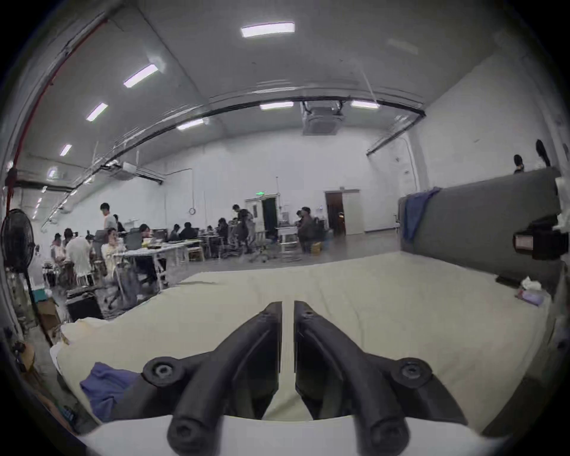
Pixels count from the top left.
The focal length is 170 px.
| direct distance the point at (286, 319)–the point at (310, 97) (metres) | 4.27 |
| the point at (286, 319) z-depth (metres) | 0.60 |
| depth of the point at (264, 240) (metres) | 4.15 |
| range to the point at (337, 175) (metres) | 7.11 |
